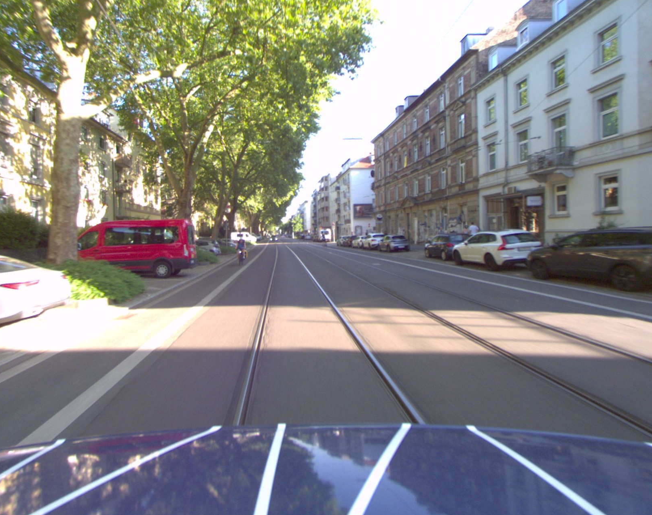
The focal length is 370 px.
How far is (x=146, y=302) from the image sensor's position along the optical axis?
9.99 m

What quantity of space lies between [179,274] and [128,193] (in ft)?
93.9

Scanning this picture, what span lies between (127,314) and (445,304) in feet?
24.6

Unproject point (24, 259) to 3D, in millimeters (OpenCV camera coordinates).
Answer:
(-15695, 126, 17342)

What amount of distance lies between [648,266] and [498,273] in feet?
19.7

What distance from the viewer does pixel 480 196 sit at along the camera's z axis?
95.0 feet

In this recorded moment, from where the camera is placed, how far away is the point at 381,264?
19001 mm

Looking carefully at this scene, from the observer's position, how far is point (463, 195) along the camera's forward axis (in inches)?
1228

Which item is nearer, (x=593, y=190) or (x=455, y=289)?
(x=455, y=289)

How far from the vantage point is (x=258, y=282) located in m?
13.2

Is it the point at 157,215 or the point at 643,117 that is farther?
the point at 157,215

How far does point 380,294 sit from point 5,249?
18162 mm

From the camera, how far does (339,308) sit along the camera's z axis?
822 centimetres

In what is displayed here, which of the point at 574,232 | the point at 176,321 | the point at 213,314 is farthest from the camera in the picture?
the point at 574,232

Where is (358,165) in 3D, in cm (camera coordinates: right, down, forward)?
(573, -1801, 7223)

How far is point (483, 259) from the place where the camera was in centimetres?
1669

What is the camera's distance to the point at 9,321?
573cm

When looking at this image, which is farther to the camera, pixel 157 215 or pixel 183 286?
pixel 157 215

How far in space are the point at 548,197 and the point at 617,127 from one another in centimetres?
478

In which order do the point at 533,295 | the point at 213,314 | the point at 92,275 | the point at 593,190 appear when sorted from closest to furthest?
the point at 213,314, the point at 92,275, the point at 533,295, the point at 593,190

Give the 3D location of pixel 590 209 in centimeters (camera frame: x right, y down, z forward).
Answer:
(1289, -242, 1994)

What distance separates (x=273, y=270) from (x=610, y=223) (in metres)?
15.5

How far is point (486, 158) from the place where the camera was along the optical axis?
1100 inches
